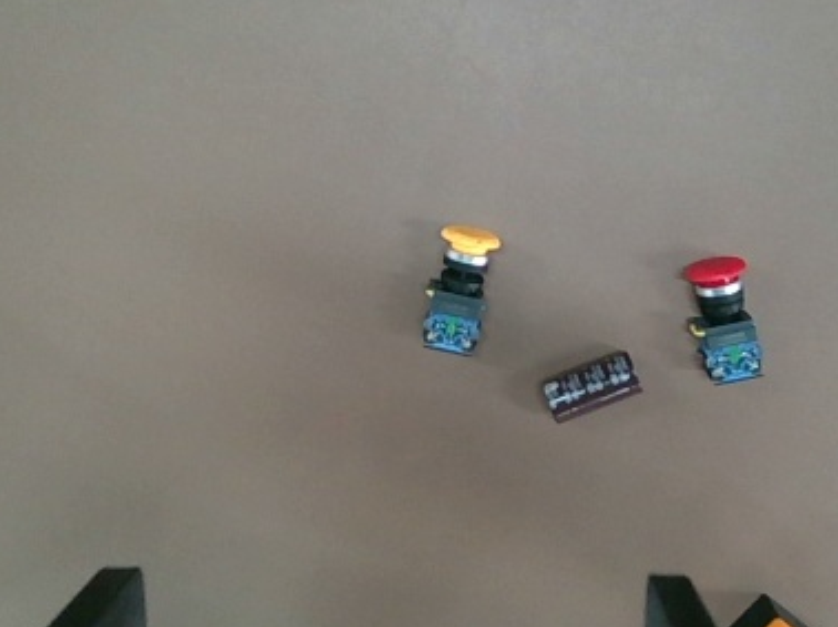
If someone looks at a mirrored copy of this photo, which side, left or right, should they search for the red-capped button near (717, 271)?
left

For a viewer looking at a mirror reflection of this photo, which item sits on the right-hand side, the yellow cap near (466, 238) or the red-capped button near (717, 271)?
the yellow cap

